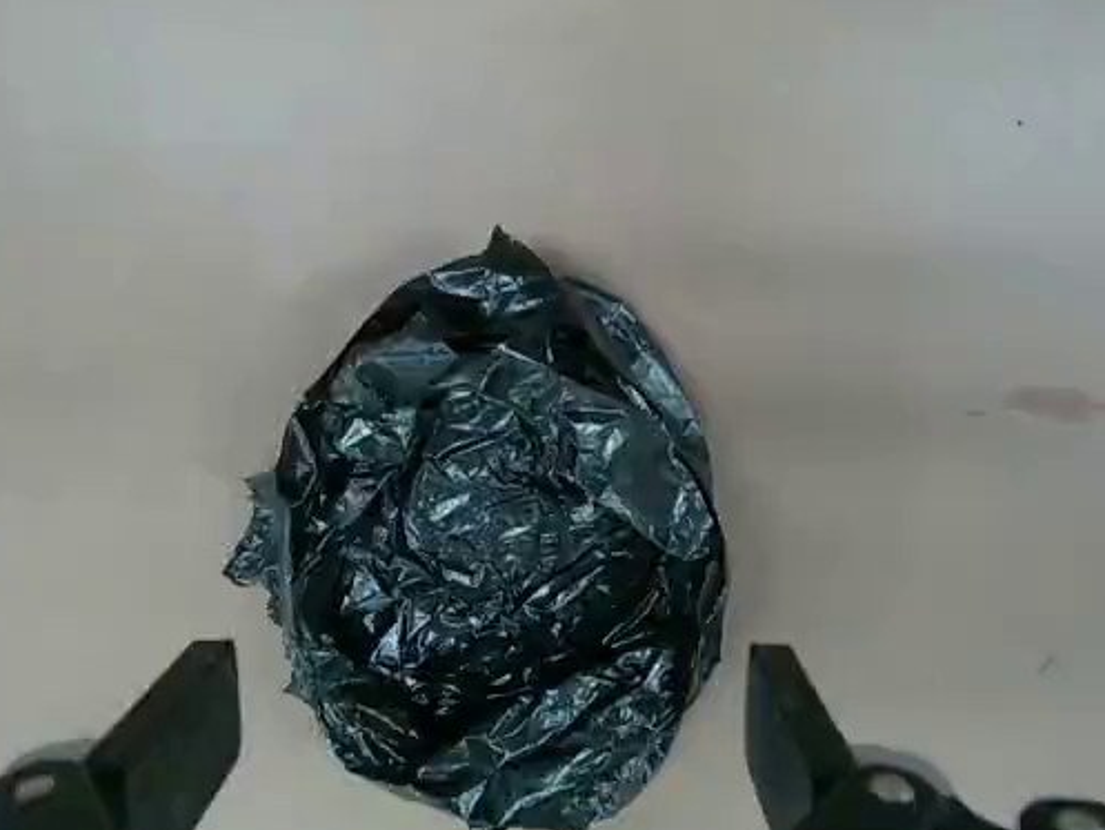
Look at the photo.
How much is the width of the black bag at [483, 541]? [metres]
I'd estimate 0.310 m.
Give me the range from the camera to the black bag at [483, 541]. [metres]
I'd estimate 0.604 m.
